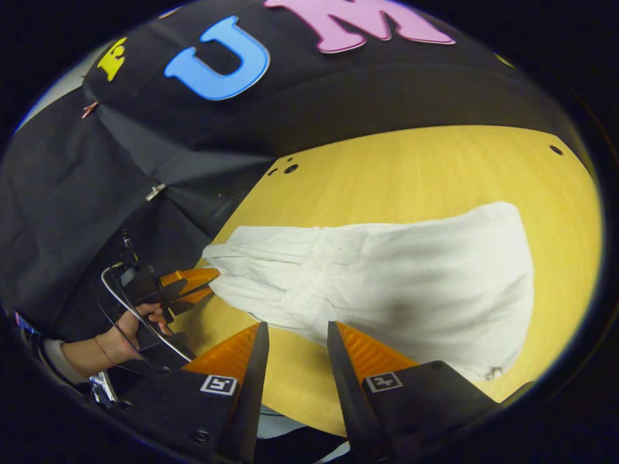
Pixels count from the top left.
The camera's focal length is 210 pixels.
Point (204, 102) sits 468 millimeters from the camera.
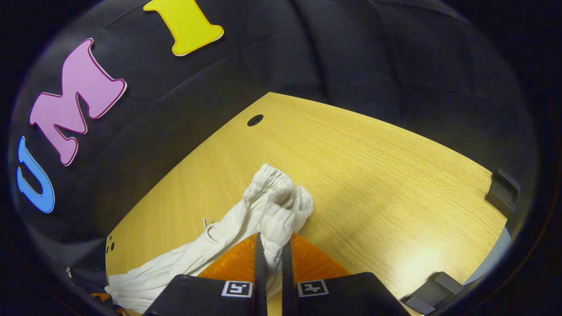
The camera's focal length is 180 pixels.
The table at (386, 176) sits 200 millimeters from the camera.
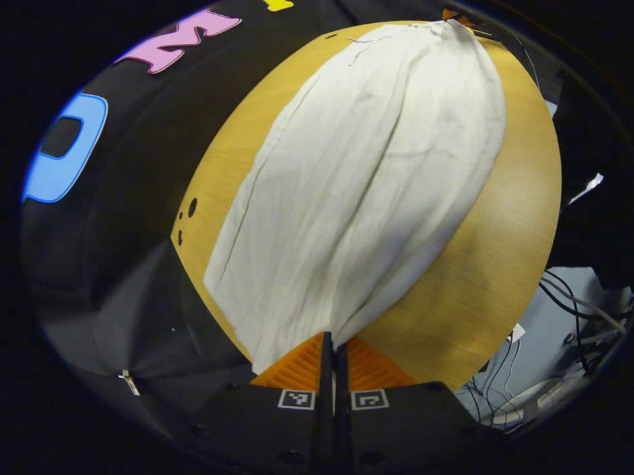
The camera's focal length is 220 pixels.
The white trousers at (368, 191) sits 180 millimeters from the camera.
